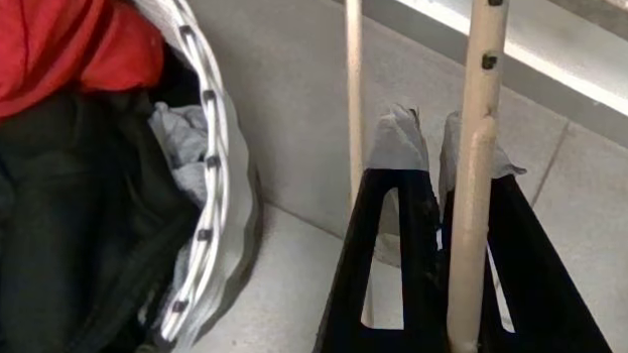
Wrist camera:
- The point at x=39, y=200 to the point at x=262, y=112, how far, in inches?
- Roughly 16.0 in
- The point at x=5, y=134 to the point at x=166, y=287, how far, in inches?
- Roughly 5.0 in
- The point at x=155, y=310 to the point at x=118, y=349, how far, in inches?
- Roughly 1.0 in
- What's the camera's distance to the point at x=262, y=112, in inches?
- Roughly 29.4 in
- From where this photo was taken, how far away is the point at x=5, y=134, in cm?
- Roughly 38.2 cm
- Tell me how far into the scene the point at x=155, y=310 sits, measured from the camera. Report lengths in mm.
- Roughly 358 mm
